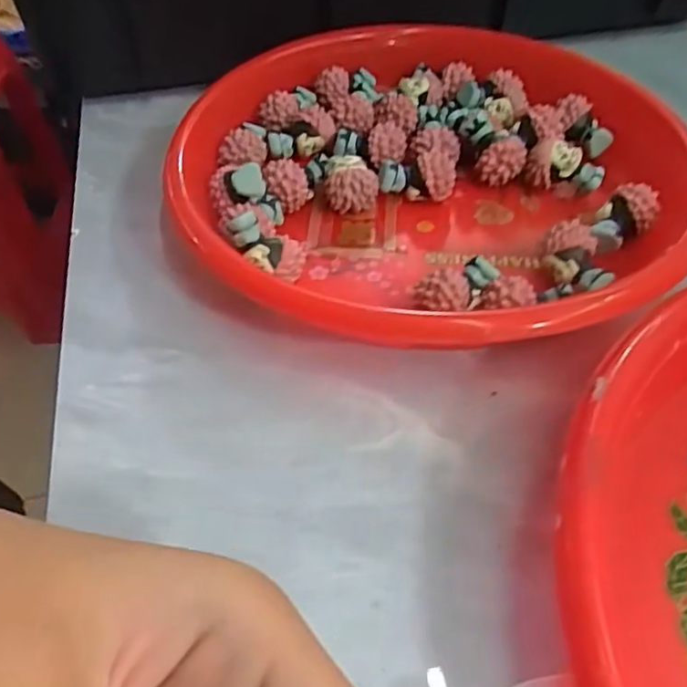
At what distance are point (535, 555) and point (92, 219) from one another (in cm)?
20.9

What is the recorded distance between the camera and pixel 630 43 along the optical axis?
35.7 cm

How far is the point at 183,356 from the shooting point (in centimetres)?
20.9

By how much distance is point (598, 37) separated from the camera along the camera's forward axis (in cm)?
36.1

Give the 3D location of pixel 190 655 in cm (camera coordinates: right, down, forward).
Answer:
(-2.4, 4.9, 9.7)

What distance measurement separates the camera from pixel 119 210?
26.1 centimetres

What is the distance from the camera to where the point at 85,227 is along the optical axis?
0.256 m

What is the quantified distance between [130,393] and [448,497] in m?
0.104

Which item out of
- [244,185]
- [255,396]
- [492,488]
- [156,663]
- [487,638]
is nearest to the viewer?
[156,663]

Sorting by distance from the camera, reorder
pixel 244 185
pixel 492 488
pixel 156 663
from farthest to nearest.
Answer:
pixel 244 185 > pixel 492 488 > pixel 156 663

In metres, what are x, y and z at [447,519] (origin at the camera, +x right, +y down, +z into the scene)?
(0.028, 0.048, 0.173)

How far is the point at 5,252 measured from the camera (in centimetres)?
117.5

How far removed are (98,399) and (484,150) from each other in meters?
0.172

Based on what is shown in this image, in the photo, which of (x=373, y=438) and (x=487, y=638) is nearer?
(x=487, y=638)

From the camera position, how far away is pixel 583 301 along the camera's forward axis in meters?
0.185

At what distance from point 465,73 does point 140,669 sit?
28.5 cm

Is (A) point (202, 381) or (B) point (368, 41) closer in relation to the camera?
(A) point (202, 381)

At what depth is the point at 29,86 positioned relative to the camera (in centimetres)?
131.4

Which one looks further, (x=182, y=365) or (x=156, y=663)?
(x=182, y=365)

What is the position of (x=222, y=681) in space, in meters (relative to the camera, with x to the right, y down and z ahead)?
(-0.019, 0.052, 0.095)

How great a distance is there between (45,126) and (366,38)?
128.7 cm

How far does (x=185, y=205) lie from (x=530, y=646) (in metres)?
0.172

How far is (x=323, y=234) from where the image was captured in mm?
242
